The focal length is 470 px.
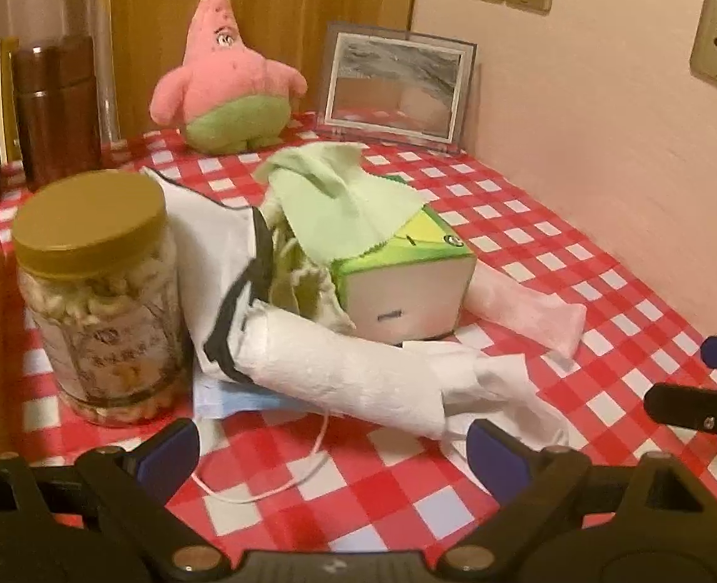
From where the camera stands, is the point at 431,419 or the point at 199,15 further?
the point at 199,15

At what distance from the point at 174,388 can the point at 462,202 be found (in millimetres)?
396

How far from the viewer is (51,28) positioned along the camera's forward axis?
99.2 centimetres

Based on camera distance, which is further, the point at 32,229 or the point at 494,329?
the point at 494,329

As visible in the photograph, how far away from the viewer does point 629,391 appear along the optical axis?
0.326m

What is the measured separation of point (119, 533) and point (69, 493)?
24 mm

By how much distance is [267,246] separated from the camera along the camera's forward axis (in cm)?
24.9

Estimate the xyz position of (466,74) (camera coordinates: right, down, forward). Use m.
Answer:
(0.154, -0.307, 0.599)

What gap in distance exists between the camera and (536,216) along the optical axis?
1.782ft

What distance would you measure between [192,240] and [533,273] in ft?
1.065

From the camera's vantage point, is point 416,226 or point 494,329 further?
point 494,329

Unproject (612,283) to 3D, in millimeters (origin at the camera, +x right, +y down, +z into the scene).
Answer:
(272, -11, 447)

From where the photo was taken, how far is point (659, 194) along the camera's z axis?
0.423 metres

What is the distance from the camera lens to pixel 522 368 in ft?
0.792

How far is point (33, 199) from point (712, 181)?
1.852 ft

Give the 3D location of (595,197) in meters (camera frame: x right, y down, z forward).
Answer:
(0.287, -0.114, 0.505)

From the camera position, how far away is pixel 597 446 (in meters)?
0.282

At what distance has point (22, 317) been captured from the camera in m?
0.315

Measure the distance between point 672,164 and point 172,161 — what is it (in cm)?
59.5

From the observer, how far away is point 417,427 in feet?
0.774

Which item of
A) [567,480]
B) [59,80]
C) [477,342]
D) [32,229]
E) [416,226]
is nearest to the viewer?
[567,480]

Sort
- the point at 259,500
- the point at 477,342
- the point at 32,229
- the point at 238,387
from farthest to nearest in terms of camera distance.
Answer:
1. the point at 477,342
2. the point at 238,387
3. the point at 259,500
4. the point at 32,229

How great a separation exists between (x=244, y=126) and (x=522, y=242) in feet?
1.201
